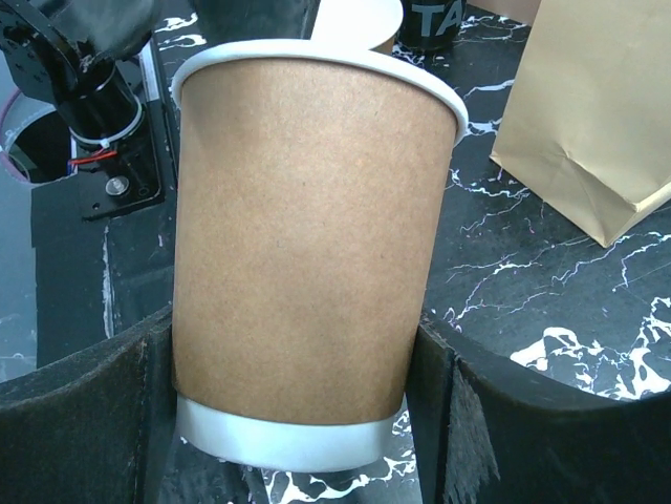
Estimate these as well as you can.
Of the two, point x=603, y=358 and point x=345, y=67, which is closest to the camera? point x=345, y=67
Less than 14 cm between the lens and point x=101, y=393? Yes or no? Yes
Which one's nearer, point x=603, y=385 or point x=129, y=313? point x=603, y=385
Find the depth of point x=337, y=26. Report lengths in cm. 31.0
Work out how far point x=222, y=426 is from the camera's viewpoint. Report lengths in cm. 10.3
What's the length of the vector from point x=345, y=67 to point x=603, y=385 in cm? 27.5
